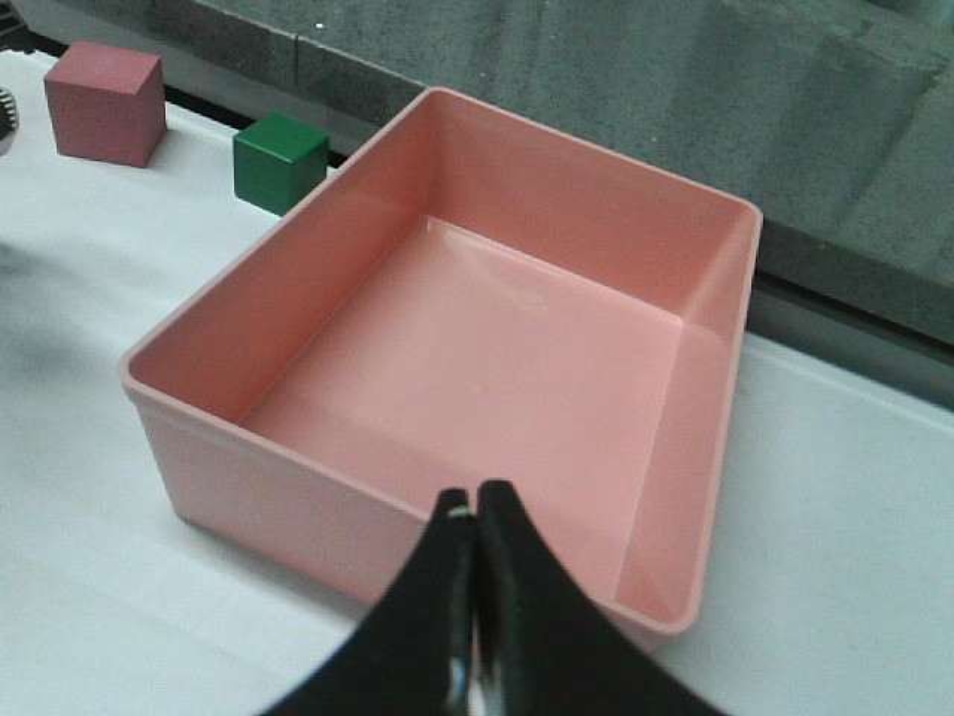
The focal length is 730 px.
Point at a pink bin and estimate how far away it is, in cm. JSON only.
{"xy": [504, 299], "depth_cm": 52.0}
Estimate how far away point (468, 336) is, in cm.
48.5
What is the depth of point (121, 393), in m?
0.400
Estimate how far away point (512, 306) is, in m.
0.516
